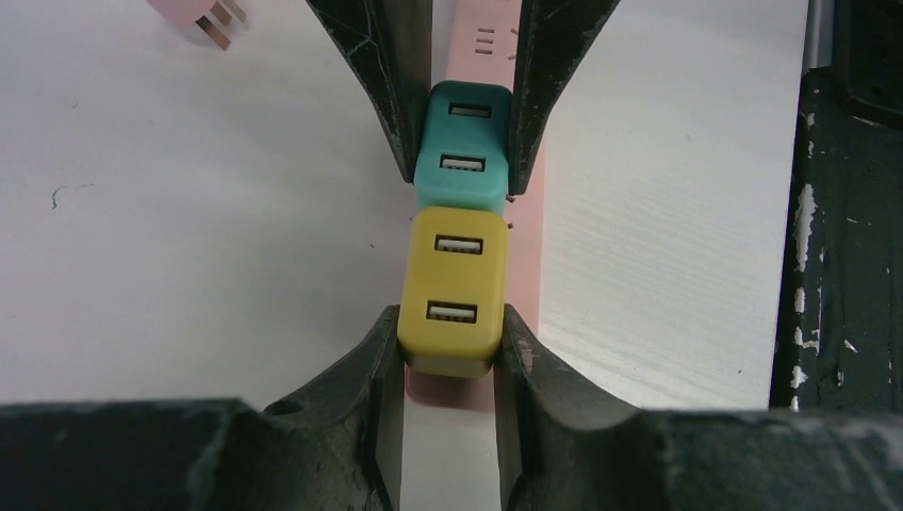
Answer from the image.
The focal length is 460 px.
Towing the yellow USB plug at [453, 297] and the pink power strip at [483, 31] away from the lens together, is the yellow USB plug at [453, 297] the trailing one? yes
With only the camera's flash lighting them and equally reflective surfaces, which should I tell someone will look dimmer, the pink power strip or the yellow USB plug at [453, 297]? the pink power strip
